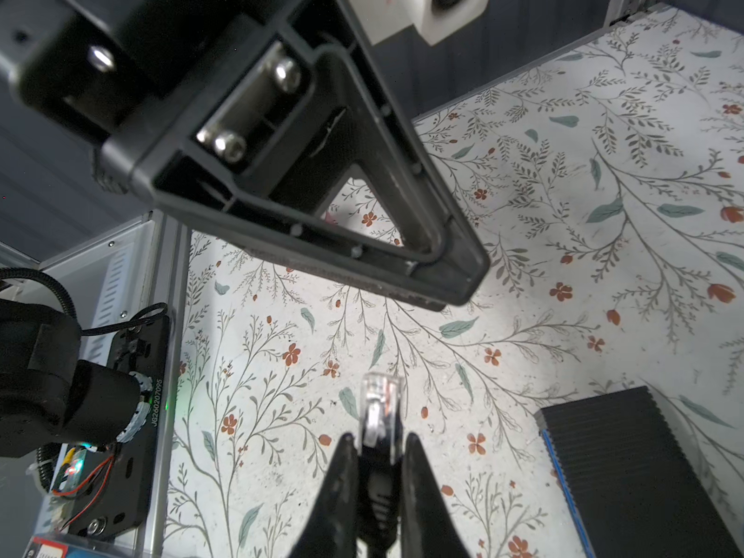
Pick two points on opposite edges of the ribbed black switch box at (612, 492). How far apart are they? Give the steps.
True span ≈ 6.9 cm
Edge pixels: (570, 508), (689, 464)
Span in the image = √((689 - 570)² + (508 - 464)²) = 127 px
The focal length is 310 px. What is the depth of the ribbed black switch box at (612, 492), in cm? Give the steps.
Depth = focal length × true span / span in the image = 310 × 6.9 / 127 = 16.8 cm
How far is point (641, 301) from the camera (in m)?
0.245
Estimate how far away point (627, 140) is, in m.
0.324
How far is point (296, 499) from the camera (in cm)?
24.2
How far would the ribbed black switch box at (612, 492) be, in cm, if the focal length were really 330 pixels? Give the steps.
Depth = focal length × true span / span in the image = 330 × 6.9 / 127 = 17.9 cm
